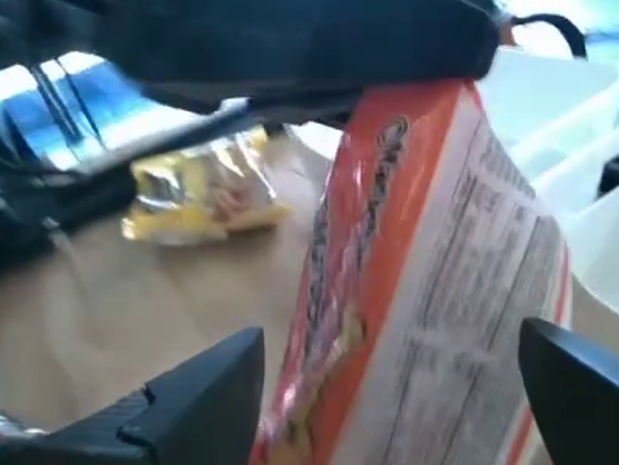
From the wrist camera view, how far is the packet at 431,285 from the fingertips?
~15 millimeters.
